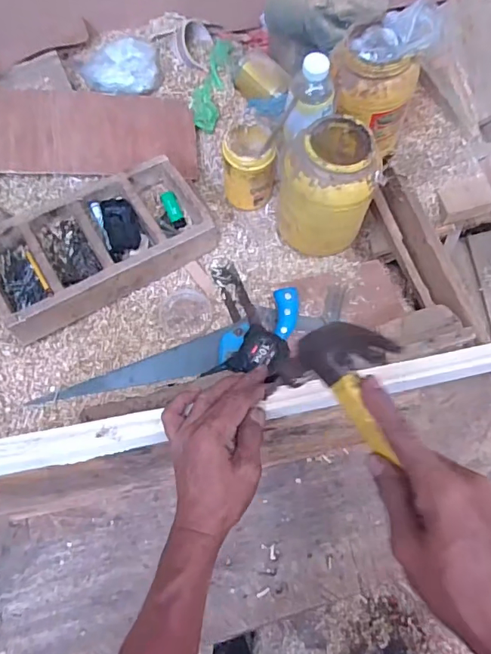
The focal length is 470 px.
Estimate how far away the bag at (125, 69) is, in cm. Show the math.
Opposite edges: (79, 68), (160, 68)
True span ≈ 16.4 cm
Apparent span = 160 − 79 = 81 px
Depth = focal length × true span / apparent span = 470 × 16.4 / 81 = 95.2 cm
